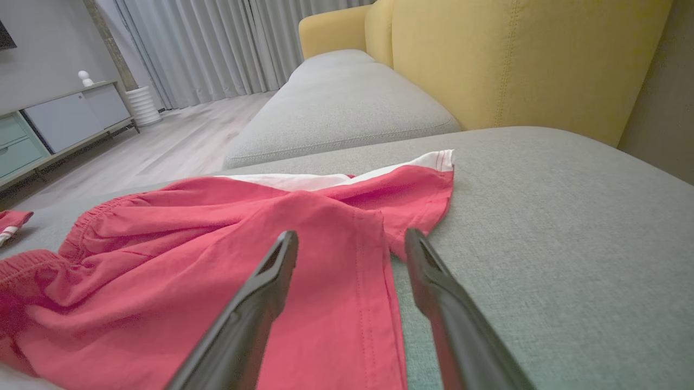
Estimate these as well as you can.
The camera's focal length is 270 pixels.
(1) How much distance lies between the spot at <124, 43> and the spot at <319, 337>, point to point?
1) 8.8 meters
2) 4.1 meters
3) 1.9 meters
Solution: 2)
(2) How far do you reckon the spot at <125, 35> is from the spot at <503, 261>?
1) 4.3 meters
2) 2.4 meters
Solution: 1)
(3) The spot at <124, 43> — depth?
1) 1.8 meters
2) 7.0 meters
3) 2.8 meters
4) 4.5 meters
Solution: 3)
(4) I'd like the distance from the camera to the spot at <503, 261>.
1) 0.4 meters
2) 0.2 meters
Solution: 2)
